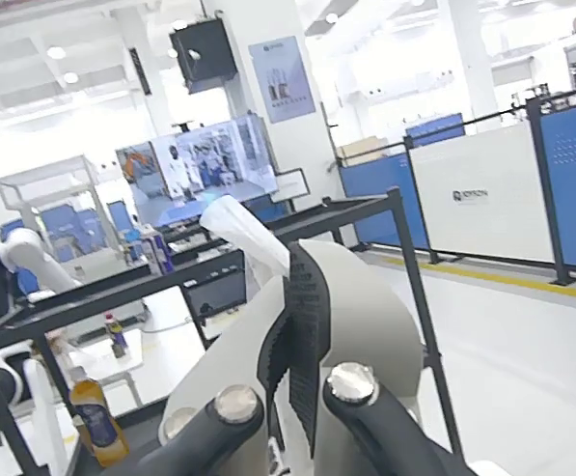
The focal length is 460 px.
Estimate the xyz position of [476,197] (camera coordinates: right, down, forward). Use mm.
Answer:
(1246, -234, 3141)

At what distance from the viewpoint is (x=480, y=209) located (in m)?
3.14

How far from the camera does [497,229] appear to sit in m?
3.06

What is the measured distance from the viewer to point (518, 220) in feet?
9.49

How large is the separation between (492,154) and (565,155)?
485mm

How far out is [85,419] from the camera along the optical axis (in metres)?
0.87

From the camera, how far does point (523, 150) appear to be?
2704 millimetres

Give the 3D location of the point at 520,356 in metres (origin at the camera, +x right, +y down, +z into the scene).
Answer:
(1.085, 0.588, 2.162)

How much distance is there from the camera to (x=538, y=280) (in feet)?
9.70

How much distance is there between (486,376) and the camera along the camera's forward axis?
6.894 feet

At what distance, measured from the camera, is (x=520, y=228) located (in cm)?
289.6

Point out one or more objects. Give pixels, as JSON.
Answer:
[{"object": "plastic wrap", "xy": [246, 237]}]
